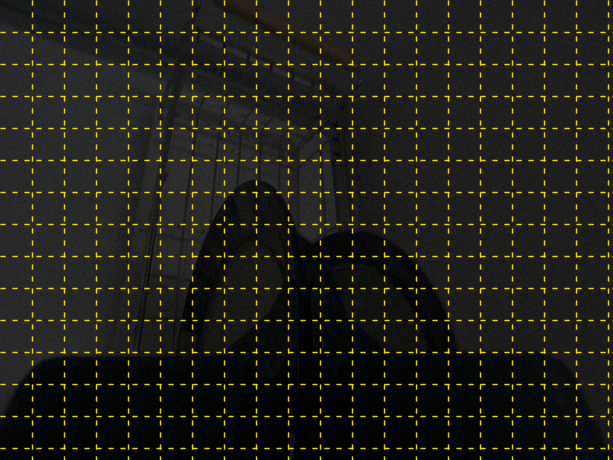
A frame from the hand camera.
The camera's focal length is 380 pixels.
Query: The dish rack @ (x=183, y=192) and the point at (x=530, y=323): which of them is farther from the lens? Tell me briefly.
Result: My answer is the dish rack @ (x=183, y=192).
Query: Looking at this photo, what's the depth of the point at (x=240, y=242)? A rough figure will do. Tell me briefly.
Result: Looks like 218 mm.
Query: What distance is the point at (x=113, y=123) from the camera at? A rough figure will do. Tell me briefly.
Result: 410 mm from the camera.
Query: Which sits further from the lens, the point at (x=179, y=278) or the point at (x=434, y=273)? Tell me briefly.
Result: Farther: the point at (x=434, y=273)
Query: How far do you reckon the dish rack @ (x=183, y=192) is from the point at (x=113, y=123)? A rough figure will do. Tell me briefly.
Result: I get 107 mm.
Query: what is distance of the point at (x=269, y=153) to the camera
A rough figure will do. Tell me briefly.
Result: Roughly 502 mm.
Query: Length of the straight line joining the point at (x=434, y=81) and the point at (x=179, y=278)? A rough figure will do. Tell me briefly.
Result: roughly 407 mm
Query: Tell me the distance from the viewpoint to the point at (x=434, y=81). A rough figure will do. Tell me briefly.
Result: 503 mm from the camera.
